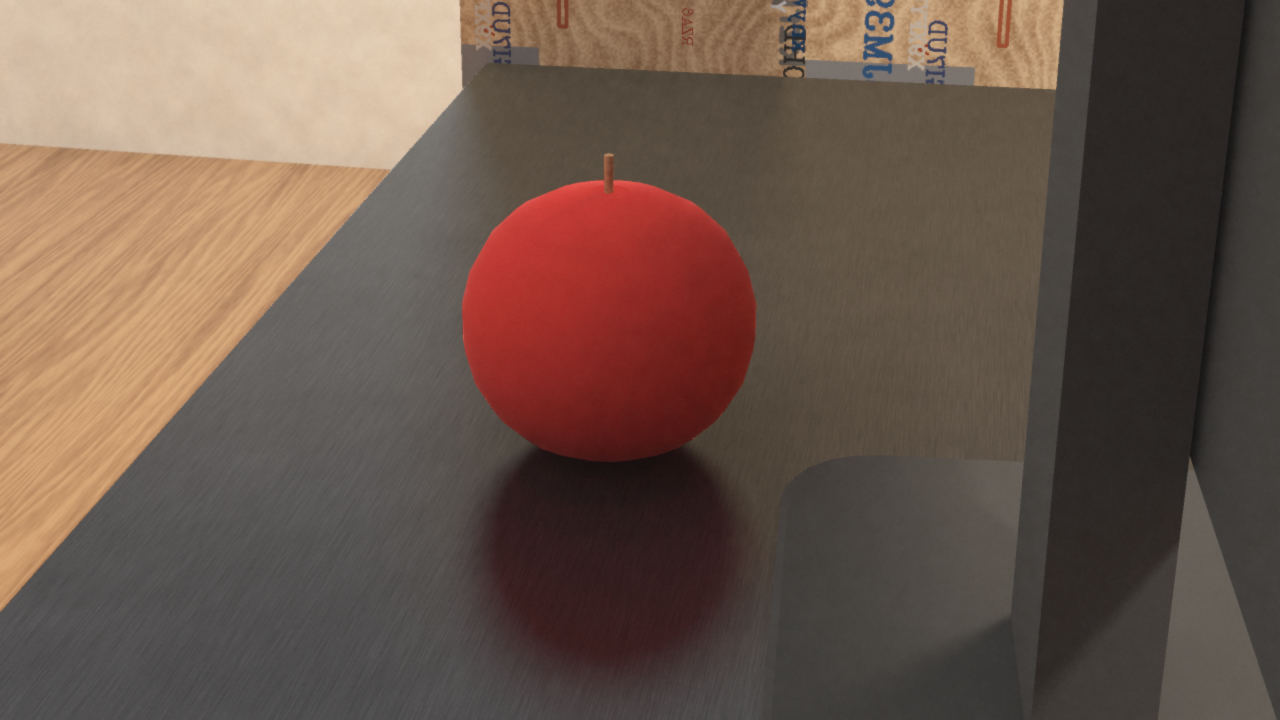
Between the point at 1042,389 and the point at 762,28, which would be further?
the point at 762,28

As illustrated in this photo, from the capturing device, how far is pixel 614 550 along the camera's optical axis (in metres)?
0.52

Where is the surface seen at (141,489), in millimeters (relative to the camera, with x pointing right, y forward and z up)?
(-133, 547, -34)

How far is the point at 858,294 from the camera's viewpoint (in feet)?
2.23

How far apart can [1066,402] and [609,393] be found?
0.16 meters

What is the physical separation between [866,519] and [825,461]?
0.03m

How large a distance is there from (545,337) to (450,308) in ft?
0.49

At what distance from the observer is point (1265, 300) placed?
33.5 centimetres

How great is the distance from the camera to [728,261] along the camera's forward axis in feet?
1.78

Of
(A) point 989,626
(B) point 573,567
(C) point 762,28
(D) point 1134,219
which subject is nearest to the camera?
(D) point 1134,219

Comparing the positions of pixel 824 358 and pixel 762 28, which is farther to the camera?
pixel 762 28

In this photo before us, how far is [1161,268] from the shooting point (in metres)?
0.38

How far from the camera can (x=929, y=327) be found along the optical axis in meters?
0.65

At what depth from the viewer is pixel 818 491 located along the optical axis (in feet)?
1.72

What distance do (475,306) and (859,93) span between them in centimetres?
40.0

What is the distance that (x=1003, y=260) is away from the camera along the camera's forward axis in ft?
2.33

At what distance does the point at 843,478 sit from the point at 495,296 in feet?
0.33

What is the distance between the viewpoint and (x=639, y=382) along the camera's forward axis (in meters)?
0.52

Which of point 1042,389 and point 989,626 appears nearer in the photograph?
point 1042,389

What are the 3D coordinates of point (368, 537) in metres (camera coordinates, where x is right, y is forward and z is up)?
(-0.069, 0.523, -0.045)

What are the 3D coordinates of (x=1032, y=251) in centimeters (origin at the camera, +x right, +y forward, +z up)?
(13.7, 71.8, 3.8)

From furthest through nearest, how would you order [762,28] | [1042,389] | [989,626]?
1. [762,28]
2. [989,626]
3. [1042,389]

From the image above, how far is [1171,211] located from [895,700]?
0.12 m
